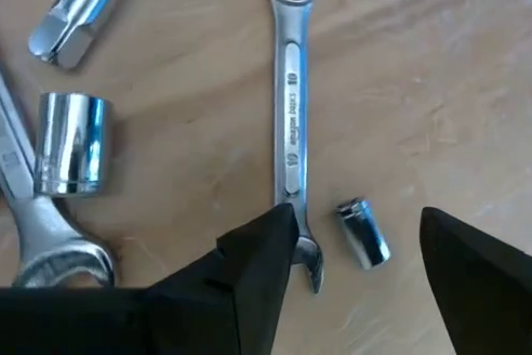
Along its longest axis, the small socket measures 2.1 centimeters.
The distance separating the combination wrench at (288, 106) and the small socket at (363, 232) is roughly 4.3 centimeters.
